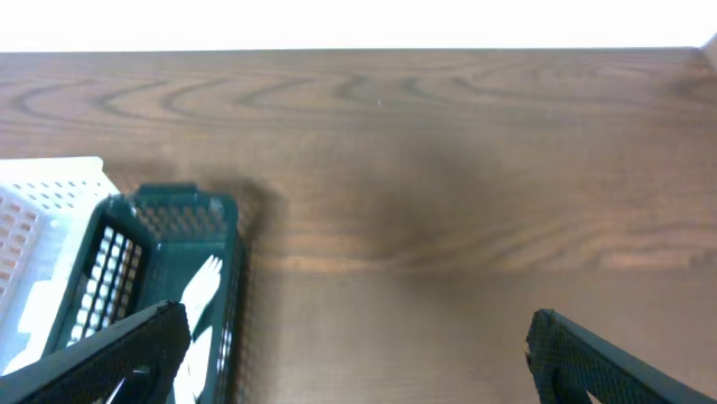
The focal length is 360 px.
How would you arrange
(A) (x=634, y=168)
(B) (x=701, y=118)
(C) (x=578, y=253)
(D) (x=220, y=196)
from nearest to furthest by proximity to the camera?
1. (D) (x=220, y=196)
2. (C) (x=578, y=253)
3. (A) (x=634, y=168)
4. (B) (x=701, y=118)

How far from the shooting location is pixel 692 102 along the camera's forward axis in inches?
19.81

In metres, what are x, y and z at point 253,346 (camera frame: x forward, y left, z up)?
(0.348, 0.097, -0.140)

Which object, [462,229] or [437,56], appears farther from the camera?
[437,56]

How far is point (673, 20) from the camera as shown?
0.518 meters

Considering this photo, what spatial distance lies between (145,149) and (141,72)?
14.7 centimetres

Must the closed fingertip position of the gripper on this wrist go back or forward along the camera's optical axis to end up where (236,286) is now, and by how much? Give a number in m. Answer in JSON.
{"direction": "forward", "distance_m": 0.260}

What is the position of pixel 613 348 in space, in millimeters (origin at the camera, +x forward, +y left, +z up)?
(71, -51, -29)

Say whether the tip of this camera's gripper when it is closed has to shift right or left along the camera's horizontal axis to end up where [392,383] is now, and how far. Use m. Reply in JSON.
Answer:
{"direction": "right", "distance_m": 0.035}

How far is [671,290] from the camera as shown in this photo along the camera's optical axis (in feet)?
1.231

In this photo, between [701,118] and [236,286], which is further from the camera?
[701,118]

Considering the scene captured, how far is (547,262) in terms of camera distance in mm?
390

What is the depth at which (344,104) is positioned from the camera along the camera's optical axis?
0.499 m

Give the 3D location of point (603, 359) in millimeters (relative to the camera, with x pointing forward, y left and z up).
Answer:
(68, -47, -30)

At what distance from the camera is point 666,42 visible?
1.815 ft

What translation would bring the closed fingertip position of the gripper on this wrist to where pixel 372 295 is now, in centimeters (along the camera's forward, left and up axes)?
(27.7, -1.8, -6.2)

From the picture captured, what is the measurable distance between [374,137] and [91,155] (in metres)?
0.360

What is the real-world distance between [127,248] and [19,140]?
0.271 metres

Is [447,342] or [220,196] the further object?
[447,342]

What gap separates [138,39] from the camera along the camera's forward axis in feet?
1.740

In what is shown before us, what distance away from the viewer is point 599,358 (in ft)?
0.225

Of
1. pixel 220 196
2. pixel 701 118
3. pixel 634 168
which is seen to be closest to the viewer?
pixel 220 196

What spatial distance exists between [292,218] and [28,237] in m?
0.285

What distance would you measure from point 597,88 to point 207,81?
560 mm

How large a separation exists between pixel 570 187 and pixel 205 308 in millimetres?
430

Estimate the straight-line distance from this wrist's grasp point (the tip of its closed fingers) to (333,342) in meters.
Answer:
0.275

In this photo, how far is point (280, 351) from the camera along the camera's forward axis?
34.6 centimetres
